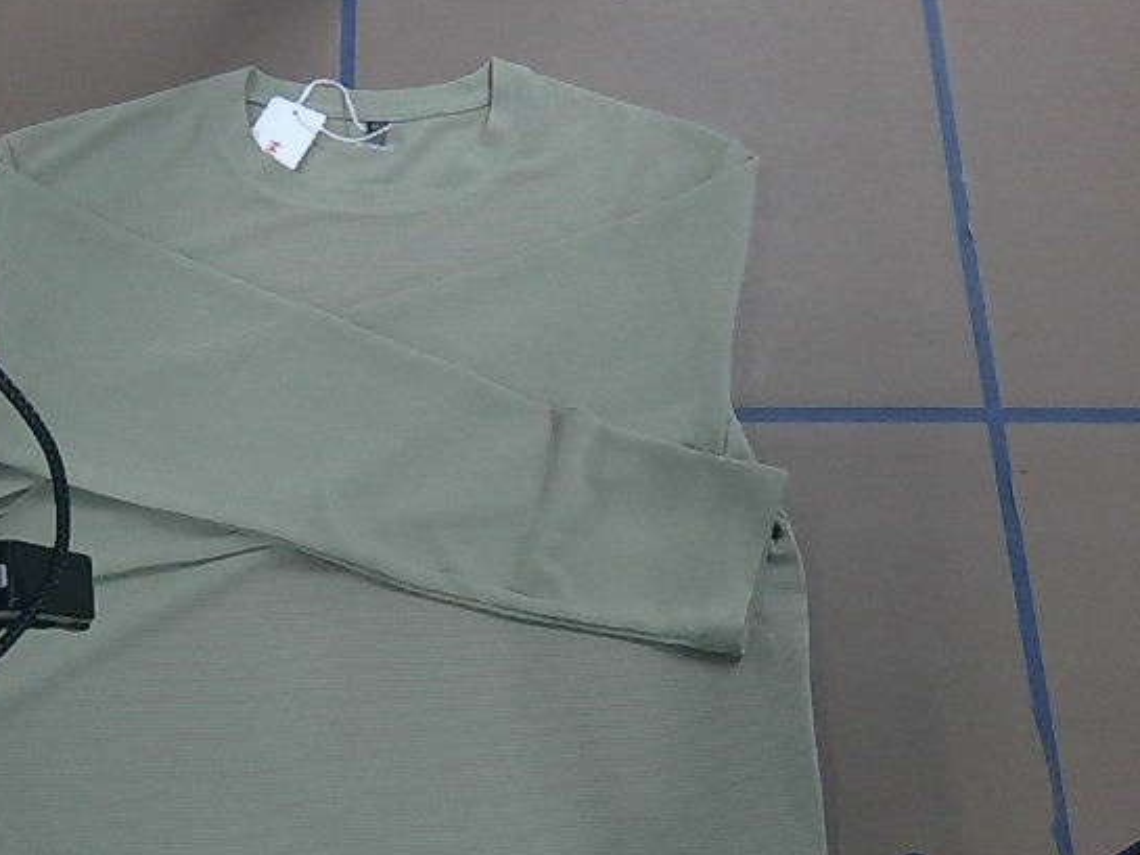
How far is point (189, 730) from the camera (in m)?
0.823
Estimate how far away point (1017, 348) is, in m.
0.926
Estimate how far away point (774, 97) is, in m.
0.985
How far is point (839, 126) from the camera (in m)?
0.980
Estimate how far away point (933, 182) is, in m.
0.971
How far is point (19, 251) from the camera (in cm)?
92.4
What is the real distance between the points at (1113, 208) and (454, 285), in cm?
43.6
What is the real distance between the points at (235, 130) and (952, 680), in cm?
56.8
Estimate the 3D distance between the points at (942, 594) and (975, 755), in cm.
9.8
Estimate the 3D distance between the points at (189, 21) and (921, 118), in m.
0.501
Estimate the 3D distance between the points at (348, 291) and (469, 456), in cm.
14.0
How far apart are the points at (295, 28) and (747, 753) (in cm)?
57.5
